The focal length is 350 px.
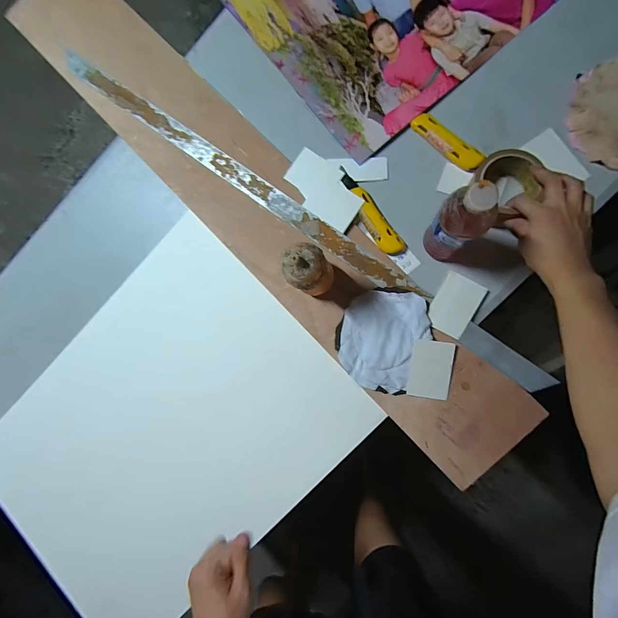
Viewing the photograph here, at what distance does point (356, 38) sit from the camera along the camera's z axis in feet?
1.95

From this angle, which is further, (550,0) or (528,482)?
(528,482)

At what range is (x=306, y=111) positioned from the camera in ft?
1.98

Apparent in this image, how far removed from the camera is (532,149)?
0.54 meters

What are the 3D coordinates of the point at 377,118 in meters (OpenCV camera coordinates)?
(0.115, -0.319, 0.583)

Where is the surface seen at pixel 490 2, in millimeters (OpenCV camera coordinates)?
(293, -493, 563)

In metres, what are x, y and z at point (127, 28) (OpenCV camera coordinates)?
(-0.338, -0.522, 0.650)

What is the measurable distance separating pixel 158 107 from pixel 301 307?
17.76 inches

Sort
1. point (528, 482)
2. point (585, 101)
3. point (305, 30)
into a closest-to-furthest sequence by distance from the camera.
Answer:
point (585, 101) < point (305, 30) < point (528, 482)

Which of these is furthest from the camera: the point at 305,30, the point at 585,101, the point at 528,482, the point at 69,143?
the point at 69,143

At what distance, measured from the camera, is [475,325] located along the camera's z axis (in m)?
0.54

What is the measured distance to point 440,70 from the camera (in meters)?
0.57

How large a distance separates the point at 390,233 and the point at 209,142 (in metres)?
0.36

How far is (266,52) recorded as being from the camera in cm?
61.5

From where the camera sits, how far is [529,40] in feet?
1.81

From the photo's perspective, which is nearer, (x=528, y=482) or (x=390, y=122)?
(x=390, y=122)

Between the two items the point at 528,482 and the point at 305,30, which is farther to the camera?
the point at 528,482

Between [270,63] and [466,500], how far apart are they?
145.7 centimetres

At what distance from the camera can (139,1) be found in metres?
1.49

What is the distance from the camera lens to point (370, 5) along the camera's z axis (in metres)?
0.59

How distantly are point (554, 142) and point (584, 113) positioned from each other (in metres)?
0.05

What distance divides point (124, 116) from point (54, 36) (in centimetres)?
24.4

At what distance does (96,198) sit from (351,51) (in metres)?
0.55
